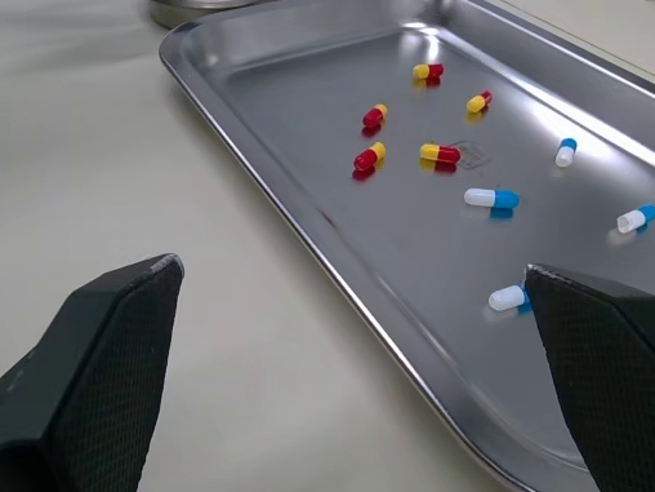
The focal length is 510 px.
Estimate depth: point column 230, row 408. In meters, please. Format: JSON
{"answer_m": 0.148}

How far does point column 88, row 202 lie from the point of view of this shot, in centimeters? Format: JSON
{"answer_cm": 21.0}

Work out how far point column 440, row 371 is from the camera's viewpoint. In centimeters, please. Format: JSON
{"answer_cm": 14.0}

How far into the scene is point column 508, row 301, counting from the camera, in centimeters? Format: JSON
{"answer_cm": 18.1}

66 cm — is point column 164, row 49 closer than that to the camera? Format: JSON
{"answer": true}

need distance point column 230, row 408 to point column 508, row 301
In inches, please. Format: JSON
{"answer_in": 4.1}

